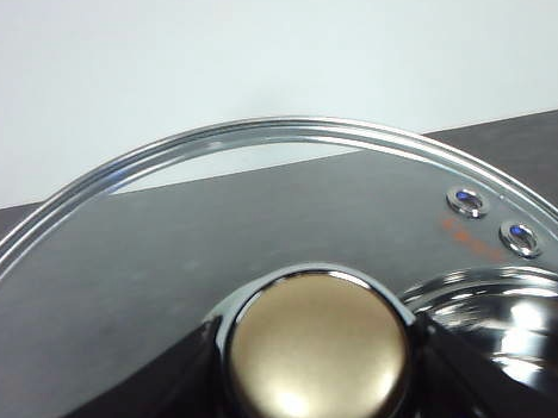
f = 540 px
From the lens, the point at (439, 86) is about 835 mm away.
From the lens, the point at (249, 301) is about 112 mm away.
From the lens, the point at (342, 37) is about 773 mm away.
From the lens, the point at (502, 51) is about 816 mm away.
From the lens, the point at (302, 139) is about 221 mm away.
